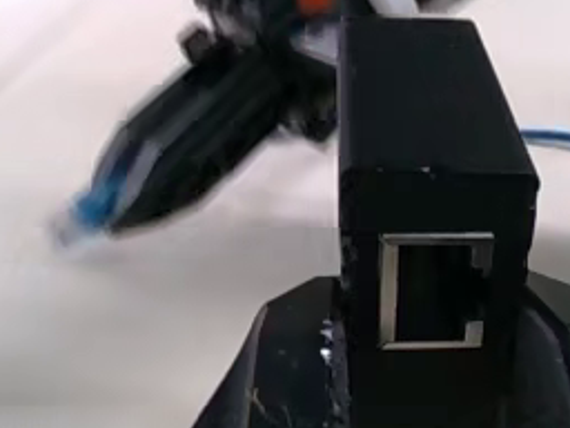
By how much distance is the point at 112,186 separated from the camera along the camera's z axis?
0.282 meters

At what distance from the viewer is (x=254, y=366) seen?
0.249 feet

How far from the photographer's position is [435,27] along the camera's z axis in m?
0.121

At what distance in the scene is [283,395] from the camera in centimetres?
7.2

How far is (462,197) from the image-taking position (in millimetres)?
84

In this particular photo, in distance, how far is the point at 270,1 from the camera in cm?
27.2

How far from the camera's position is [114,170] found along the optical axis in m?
0.281

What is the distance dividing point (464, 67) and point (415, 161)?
0.093 feet

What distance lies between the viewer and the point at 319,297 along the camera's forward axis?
88mm

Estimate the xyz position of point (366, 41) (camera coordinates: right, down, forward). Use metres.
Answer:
(0.011, -0.023, 0.117)

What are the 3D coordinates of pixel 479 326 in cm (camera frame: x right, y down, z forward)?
(2.0, 1.2, 8.8)

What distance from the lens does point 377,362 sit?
90mm

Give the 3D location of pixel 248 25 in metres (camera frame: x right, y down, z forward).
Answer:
(-0.011, -0.058, 0.275)
